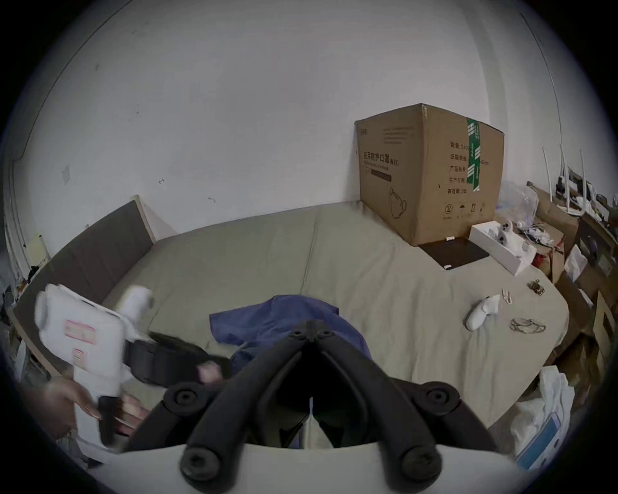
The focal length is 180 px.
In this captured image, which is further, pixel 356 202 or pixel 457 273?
pixel 356 202

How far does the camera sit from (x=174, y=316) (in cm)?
43.2

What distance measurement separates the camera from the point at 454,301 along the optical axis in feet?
1.196

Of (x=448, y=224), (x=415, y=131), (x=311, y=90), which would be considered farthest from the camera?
(x=311, y=90)

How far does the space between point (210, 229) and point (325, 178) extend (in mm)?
763

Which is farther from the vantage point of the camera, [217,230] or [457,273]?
[217,230]

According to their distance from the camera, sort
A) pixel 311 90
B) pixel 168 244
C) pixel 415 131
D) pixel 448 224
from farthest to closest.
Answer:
pixel 168 244 → pixel 311 90 → pixel 448 224 → pixel 415 131

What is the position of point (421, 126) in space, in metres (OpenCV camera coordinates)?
(0.340, -0.366, 0.405)

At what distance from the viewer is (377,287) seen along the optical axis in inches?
18.20

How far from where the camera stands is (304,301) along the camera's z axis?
0.408m

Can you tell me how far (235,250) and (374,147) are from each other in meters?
0.802

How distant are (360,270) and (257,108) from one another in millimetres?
971

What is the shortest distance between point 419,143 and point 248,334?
70.1cm

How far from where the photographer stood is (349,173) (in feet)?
3.425

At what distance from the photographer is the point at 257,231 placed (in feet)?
2.862

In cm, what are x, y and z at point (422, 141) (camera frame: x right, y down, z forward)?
(34.6, -32.3, 42.6)

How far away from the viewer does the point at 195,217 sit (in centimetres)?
104.8

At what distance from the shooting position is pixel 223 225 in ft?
3.416

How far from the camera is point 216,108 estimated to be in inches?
29.26

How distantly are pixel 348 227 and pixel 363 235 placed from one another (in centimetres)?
9.7

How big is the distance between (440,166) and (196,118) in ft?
3.983

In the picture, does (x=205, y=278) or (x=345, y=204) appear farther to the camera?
(x=345, y=204)

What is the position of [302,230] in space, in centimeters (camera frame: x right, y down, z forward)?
(-2.8, -7.5, 81.3)
